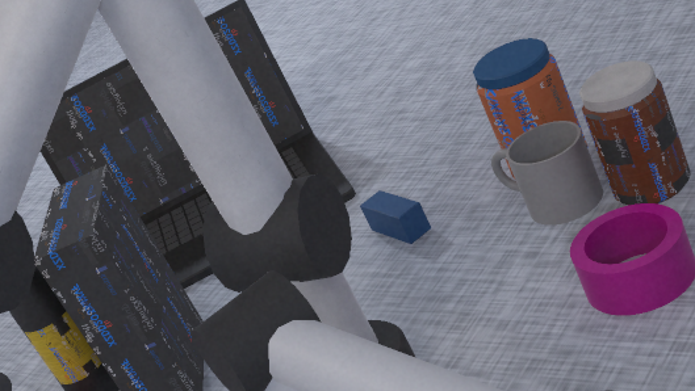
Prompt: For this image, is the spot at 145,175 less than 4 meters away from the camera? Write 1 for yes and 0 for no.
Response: 1

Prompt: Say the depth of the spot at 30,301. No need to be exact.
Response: 1.2 meters

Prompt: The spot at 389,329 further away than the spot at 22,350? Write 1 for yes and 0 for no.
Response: 0

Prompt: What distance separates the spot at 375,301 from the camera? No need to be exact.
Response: 1.2 meters

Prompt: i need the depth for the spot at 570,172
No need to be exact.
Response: 1.2 meters

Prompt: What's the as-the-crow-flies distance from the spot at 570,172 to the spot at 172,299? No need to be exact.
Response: 0.4 meters

